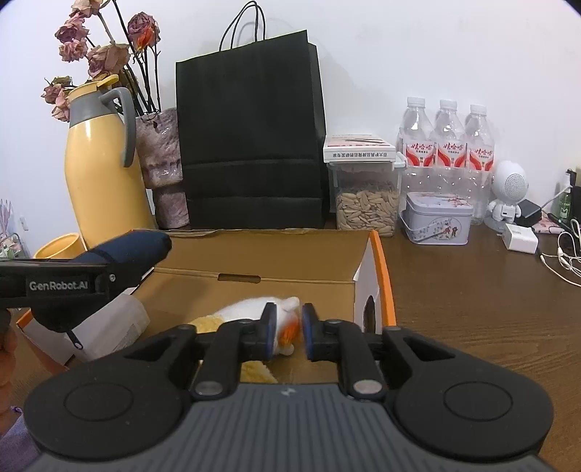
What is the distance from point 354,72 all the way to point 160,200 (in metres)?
0.448

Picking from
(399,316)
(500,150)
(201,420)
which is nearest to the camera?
(201,420)

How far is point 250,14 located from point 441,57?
0.376 m

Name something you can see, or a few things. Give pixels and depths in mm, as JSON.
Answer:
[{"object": "seed jar", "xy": [365, 207], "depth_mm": 403}, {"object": "pouch", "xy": [134, 247], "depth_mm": 194}, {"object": "white packet", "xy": [119, 319], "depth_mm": 225}, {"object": "box", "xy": [291, 254], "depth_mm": 312}, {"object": "tin", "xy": [437, 218], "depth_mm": 365}]

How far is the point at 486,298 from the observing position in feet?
0.843

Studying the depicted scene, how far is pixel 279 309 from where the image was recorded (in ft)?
0.719

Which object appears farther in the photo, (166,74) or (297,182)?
(166,74)

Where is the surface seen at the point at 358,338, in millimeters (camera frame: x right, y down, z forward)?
(22, 31, 82)

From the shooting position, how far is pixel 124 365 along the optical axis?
5.7 centimetres

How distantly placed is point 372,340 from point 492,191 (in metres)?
0.496

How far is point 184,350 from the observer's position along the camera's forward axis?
74 millimetres

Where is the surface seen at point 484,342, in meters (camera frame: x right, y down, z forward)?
(0.191, 0.098, 0.202)

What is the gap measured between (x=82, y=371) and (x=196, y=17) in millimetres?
648

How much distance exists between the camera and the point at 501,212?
40.2 centimetres

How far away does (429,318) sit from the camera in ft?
0.814

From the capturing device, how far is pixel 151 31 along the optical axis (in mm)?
255

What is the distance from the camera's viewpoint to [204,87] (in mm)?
388

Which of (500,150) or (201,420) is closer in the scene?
(201,420)
